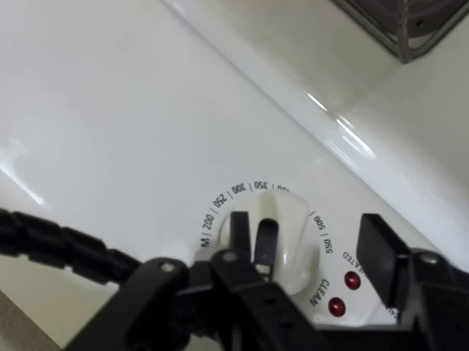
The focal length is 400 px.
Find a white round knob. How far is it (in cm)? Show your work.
Pixel: (278, 205)
Edge pixels: (263, 192), (306, 285)
Apparent size = √((306 − 263)² + (285 − 192)²) = 102 px
Physical size ≈ 5.1 cm
Depth = focal length × physical size ÷ apparent size = 400 × 5.1 ÷ 102 = 20.0 cm
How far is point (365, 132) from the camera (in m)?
0.352
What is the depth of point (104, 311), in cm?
9.8
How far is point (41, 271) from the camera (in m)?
0.172
